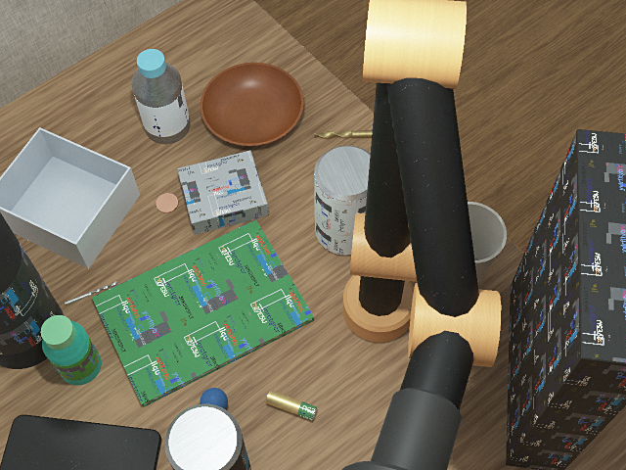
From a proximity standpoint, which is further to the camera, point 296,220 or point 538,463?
point 296,220

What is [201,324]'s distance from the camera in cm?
91.8

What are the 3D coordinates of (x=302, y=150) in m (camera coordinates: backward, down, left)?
(-1.035, -0.099, 0.012)

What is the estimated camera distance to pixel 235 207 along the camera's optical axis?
96.7 cm

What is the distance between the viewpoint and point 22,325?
0.835 meters

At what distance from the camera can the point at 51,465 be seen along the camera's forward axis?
0.849 m

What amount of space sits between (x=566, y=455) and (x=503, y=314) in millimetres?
176

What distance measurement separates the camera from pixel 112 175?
0.994 meters

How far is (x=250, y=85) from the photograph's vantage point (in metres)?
1.072

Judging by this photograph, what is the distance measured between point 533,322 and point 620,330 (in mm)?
178

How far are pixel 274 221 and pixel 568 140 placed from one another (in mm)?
1116

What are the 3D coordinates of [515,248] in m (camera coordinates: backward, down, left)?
(-0.969, 0.014, -0.221)

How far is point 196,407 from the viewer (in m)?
0.759

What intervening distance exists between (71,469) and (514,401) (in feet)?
1.412

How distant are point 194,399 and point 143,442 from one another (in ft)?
0.216

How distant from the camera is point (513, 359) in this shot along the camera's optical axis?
2.883 feet

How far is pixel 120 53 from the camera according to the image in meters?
1.109

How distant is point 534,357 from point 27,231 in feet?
1.794

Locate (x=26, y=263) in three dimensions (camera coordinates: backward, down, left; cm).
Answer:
(-80.8, 2.7, 26.4)
